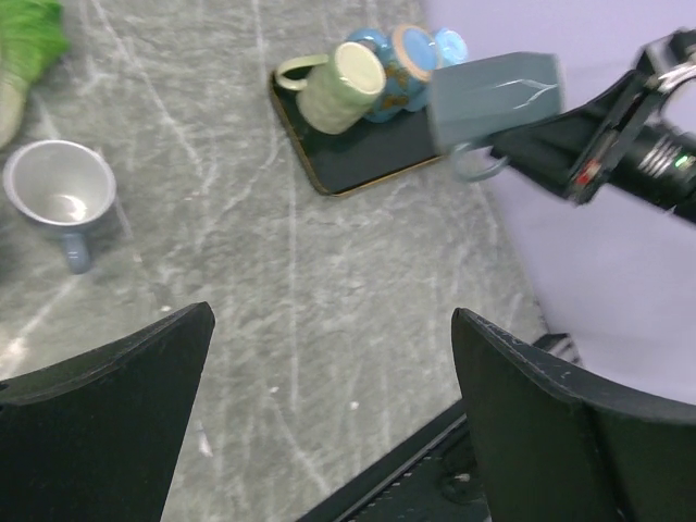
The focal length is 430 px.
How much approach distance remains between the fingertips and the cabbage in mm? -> ~285 millimetres
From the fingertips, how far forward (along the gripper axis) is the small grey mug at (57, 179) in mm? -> ~205 millimetres
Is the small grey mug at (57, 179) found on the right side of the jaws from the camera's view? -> no
